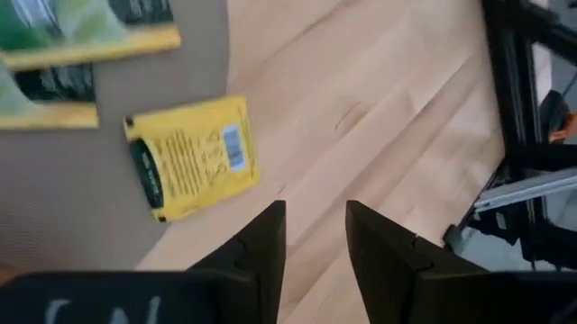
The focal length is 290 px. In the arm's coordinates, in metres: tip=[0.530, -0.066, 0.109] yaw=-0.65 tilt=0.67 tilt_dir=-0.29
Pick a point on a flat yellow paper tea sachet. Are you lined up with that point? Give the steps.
Flat yellow paper tea sachet: at (192, 157)
Going straight down, the gripper lands at: (215, 178)
Gap right in the picture ≈ -0.014 m
Gap up in the picture ≈ 0.014 m
Picture right, in the arm's axes = (cos(yaw), sin(yaw)) = (cos(-0.65), sin(-0.65)) = (0.796, -0.605)
Picture up, in the arm's axes = (-sin(yaw), cos(yaw)) = (0.605, 0.796)
Move = gap right * picture right + gap up * picture up = -0.014 * (0.796, -0.605) + 0.014 * (0.605, 0.796) = (-0.003, 0.020) m
Target = tip + move = (0.530, -0.066) + (-0.003, 0.020) = (0.527, -0.046) m
Length of the move = sqrt((-0.003)^2 + 0.020^2) = 0.02022 m
Lined up (within 0.02 m)? 0.02022 >= 0.02, so no
